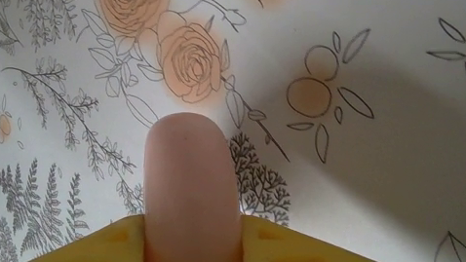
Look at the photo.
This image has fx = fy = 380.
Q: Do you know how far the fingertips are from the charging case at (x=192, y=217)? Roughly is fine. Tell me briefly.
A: Roughly 2 cm.
